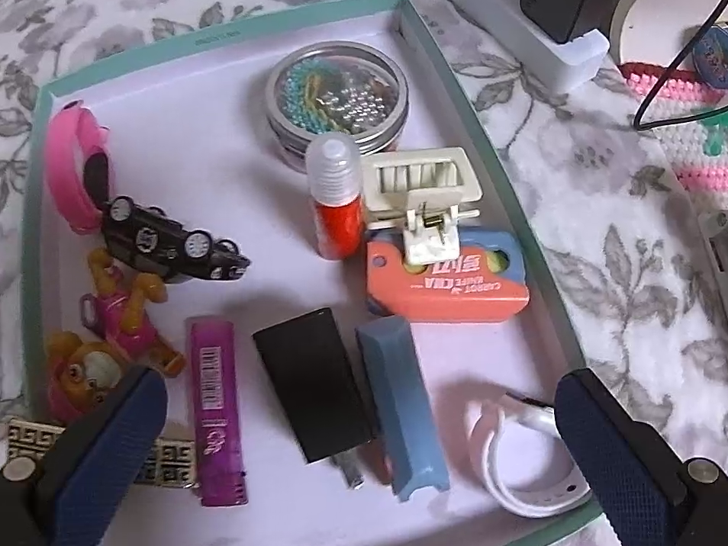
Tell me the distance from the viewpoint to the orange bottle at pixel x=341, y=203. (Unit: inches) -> about 6.7 inches
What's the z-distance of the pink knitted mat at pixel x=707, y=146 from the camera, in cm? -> about 27.8 centimeters
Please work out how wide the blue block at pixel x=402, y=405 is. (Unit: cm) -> about 2.0 centimeters
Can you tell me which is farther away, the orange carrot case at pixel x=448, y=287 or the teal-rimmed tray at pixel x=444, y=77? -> the teal-rimmed tray
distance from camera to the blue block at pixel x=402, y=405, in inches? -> about 6.0 inches
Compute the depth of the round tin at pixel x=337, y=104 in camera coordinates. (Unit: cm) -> about 22.3 centimeters
